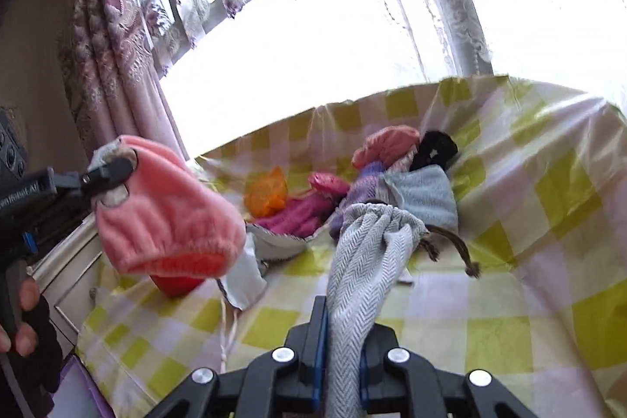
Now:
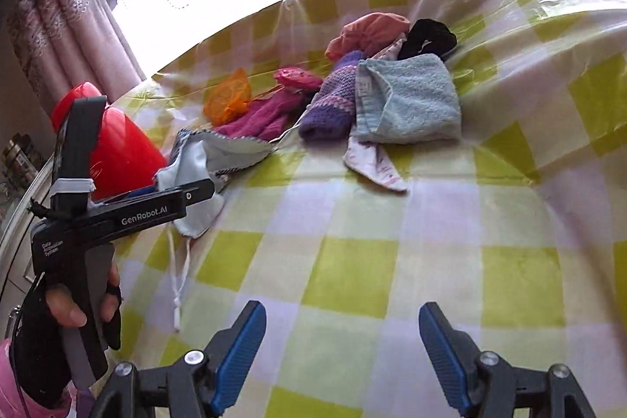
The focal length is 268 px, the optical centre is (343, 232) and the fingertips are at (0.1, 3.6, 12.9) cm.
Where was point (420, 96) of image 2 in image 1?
[425, 205]
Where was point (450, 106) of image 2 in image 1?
[449, 211]
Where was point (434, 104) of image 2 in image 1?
[437, 211]
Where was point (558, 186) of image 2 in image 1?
[530, 267]
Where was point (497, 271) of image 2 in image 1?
[478, 337]
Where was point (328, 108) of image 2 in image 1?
[354, 213]
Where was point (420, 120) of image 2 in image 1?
[425, 225]
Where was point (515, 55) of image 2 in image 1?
[499, 162]
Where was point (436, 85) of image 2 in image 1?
[439, 195]
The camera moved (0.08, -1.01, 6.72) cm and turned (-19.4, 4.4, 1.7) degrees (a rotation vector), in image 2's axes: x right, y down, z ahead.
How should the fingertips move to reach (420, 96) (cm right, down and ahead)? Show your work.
Same point in image 1: (425, 205)
Lens distortion: too large to triangulate
Depth ≈ 22.0 cm
Right of the camera ≈ 7.2 cm
Down from the camera ≈ -12.8 cm
From the fingertips = (right, down, depth) − fingertips = (7.2, -12.8, 22.0) − (0.1, 3.6, 12.9) = (7.1, -16.4, 9.1) cm
Between the fingers? no
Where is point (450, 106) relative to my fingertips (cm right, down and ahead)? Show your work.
Same point in image 1: (449, 211)
Lens distortion: too large to triangulate
Depth ≈ 21.2 cm
Right of the camera ≈ 9.9 cm
Down from the camera ≈ -11.6 cm
From the fingertips = (right, down, depth) − fingertips = (9.9, -11.6, 21.2) − (0.1, 3.6, 12.9) = (9.8, -15.2, 8.3) cm
Between the fingers? no
